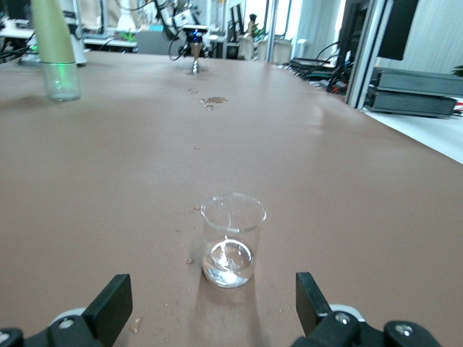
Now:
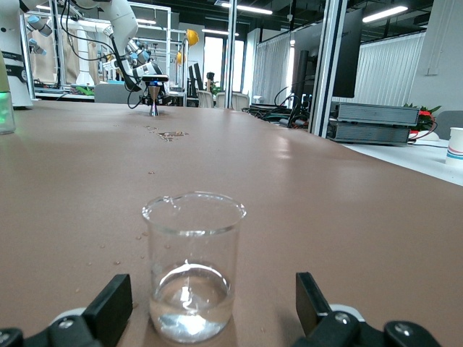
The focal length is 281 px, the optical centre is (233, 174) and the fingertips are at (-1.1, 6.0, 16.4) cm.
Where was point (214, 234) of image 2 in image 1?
[244, 231]
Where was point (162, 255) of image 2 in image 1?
[211, 236]
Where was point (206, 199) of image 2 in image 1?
[240, 200]
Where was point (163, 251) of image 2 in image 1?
[212, 233]
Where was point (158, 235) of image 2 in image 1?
[209, 226]
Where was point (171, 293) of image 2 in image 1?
[216, 257]
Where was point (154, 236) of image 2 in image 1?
[207, 226]
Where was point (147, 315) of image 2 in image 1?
[201, 268]
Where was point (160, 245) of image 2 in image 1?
[211, 231]
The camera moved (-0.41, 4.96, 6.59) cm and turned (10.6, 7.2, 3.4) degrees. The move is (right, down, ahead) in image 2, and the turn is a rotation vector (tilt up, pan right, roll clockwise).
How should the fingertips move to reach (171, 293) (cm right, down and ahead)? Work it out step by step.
In image 1: (216, 257)
Lens distortion: small
Without the rotation = (216, 257) rotated by (-10.6, -7.2, -3.4) degrees = (184, 321)
Parallax in y = 321 - 293 = 28 px
Pixels from centre = 321 - 174 = 147 px
Depth = (focal length · move down - pixels from centre · move ahead) / parallax = (281 · 4.96 - 147 · 6.59) / 28 = (1393.76 - 968.73) / 28 = 425.03 / 28 = 15.2 cm
Right of the camera = (x - centre x) · depth / focal length = (171 - 233) · 15.2 / 281 = -3.4 cm
Down from the camera = (y - centre y) · depth / focal length = (293 - 174) · 15.2 / 281 = 6.4 cm
Offset = (right, down, depth) - fingertips = (-3.4, 6.4, 15.2) - (-1.1, 6.0, 16.4) = (-2.3, 0.4, -1.2) cm
If I closed now, would that point be between the fingertips? maybe
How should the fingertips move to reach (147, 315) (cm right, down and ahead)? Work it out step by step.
In image 1: (201, 268)
Lens distortion: small
Without the rotation = (201, 268) rotated by (-10.6, -7.2, -3.4) degrees = (168, 337)
Parallax in y = 337 - 315 = 22 px
Pixels from centre = 337 - 174 = 163 px
Depth = (focal length · move down - pixels from centre · move ahead) / parallax = (281 · 4.96 - 163 · 6.59) / 22 = (1393.76 - 1074.17) / 22 = 319.59 / 22 = 14.5 cm
Right of the camera = (x - centre x) · depth / focal length = (147 - 233) · 14.5 / 281 = -4.4 cm
Down from the camera = (y - centre y) · depth / focal length = (315 - 174) · 14.5 / 281 = 7.3 cm
Offset = (right, down, depth) - fingertips = (-4.4, 7.3, 14.5) - (-1.1, 6.0, 16.4) = (-3.3, 1.3, -1.9) cm
If I closed now, would that point be between the fingertips? maybe
